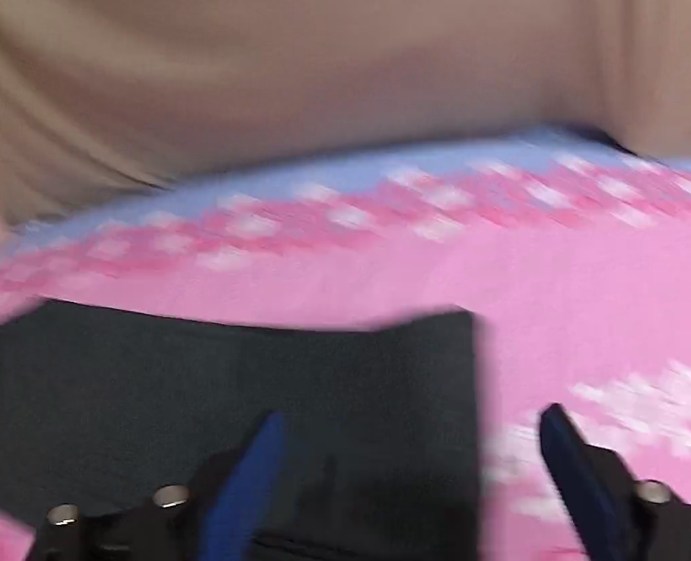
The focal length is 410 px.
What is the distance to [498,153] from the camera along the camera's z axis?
437mm

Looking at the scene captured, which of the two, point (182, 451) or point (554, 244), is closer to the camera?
point (182, 451)

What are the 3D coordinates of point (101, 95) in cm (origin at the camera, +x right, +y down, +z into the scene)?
(-30.3, -22.2, 40.0)

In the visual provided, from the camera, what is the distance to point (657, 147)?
1.255 ft

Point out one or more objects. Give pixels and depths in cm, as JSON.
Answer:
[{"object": "pants", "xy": [178, 401], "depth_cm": 23.1}]

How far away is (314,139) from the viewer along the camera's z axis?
0.47 metres

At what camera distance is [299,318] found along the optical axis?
0.28 meters

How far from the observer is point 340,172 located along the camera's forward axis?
0.46 meters

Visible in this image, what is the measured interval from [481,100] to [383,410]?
377mm

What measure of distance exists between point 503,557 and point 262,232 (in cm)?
33.1

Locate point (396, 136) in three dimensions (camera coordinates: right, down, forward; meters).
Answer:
(0.056, -0.172, 0.469)

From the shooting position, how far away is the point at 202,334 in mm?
276

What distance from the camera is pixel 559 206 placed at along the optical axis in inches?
13.53

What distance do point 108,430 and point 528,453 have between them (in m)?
0.24

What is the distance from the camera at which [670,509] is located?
0.05m

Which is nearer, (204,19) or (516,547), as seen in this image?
(516,547)

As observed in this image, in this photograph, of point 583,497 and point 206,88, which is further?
point 206,88

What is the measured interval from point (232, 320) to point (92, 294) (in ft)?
0.61
